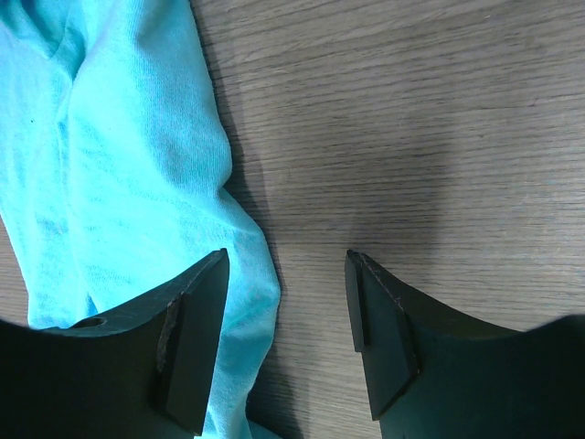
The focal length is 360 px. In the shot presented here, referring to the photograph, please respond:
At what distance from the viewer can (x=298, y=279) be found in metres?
0.166

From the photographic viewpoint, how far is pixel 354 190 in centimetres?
14.4

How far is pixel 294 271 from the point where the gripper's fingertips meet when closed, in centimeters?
1.7

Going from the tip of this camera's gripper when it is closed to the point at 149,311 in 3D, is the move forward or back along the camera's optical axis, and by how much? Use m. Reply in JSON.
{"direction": "back", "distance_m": 0.065}

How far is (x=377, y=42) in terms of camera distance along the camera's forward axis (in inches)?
4.93

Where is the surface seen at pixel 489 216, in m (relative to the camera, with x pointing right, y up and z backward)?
(0.071, 0.001, -0.129)

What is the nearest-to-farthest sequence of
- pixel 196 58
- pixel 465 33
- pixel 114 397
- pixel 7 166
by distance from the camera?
pixel 114 397 < pixel 465 33 < pixel 196 58 < pixel 7 166

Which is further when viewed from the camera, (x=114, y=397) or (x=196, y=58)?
(x=196, y=58)

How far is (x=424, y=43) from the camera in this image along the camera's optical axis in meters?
0.120

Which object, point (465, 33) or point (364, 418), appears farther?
point (364, 418)

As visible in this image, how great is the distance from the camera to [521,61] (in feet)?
0.367

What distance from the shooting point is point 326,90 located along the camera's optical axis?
136 millimetres

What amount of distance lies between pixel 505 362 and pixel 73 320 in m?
0.245

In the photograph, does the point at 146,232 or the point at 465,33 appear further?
the point at 146,232

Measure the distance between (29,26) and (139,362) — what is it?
0.561 feet

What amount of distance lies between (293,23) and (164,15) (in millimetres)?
49

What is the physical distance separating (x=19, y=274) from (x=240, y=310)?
190 mm

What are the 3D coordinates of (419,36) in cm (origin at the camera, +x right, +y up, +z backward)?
(4.2, 6.2, -12.0)

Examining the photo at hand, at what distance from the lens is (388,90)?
12.8cm

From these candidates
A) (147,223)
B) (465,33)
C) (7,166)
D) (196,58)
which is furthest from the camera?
(7,166)

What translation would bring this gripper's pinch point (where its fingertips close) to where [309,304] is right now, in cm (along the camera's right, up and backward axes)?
(1.0, -2.2, -1.8)

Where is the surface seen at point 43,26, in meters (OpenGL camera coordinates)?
(-0.113, 0.087, -0.160)

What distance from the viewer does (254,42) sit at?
141 mm

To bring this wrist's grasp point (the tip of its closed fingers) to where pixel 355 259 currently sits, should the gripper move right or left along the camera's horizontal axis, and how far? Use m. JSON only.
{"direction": "right", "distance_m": 0.026}

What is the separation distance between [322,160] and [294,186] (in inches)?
0.65

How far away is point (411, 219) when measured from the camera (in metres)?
0.139

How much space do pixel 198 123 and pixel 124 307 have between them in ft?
0.266
